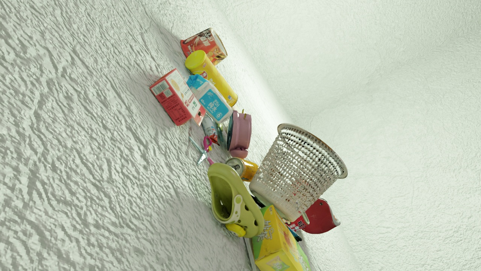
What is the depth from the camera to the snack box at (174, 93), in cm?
77.6
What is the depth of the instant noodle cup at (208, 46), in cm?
113.7
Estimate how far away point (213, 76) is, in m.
1.062
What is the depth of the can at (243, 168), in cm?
93.2
